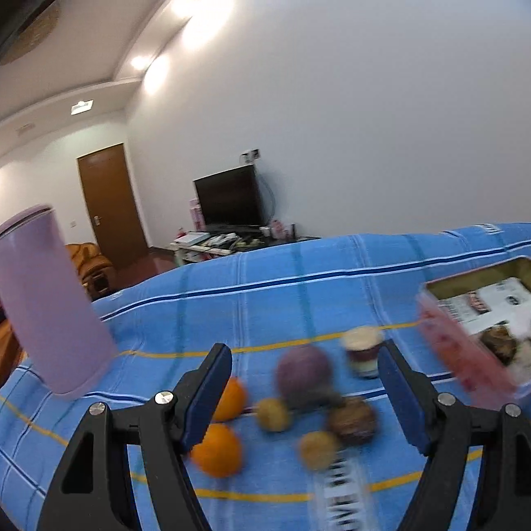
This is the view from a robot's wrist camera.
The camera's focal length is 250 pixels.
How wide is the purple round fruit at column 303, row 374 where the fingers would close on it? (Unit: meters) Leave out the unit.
0.043
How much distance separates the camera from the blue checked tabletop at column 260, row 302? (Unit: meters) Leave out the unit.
0.293
